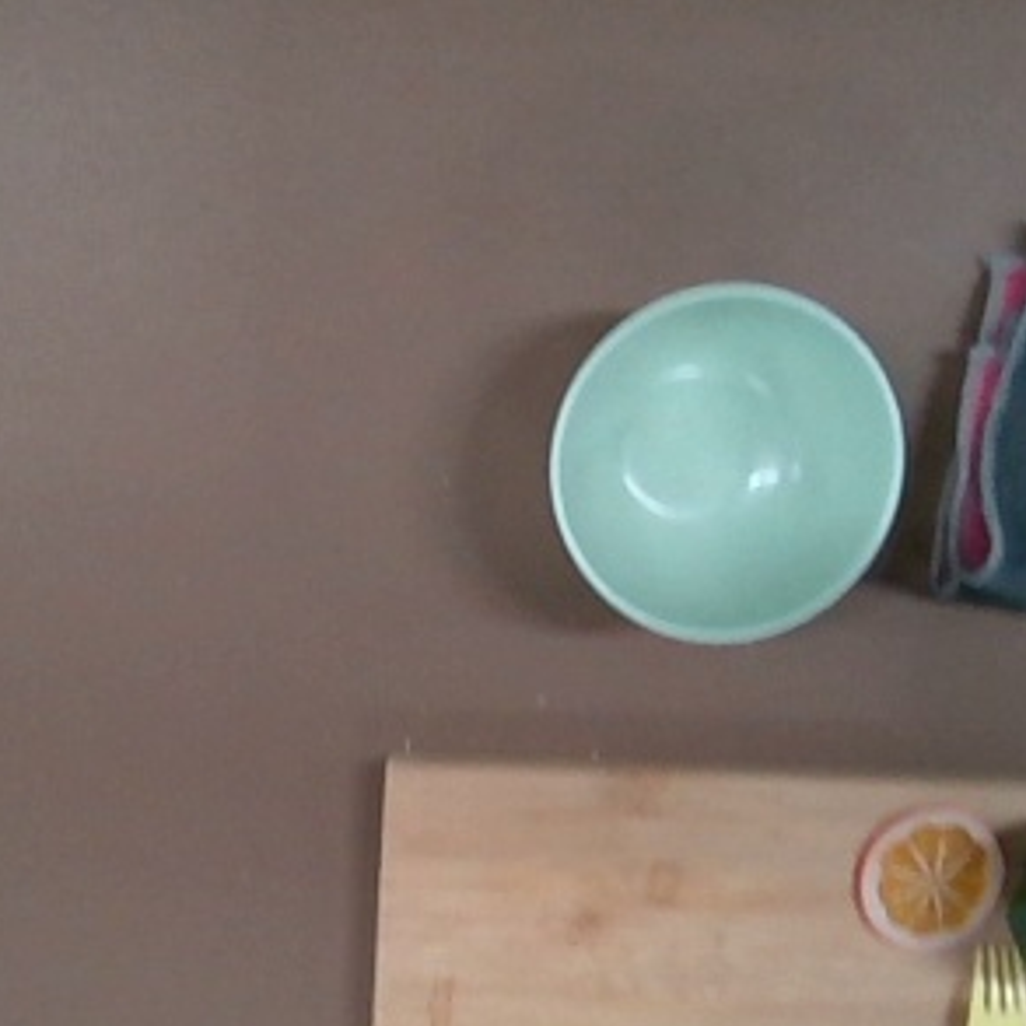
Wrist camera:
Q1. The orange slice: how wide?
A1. 2.2 inches

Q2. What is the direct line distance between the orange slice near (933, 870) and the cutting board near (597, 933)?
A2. 5.2 inches

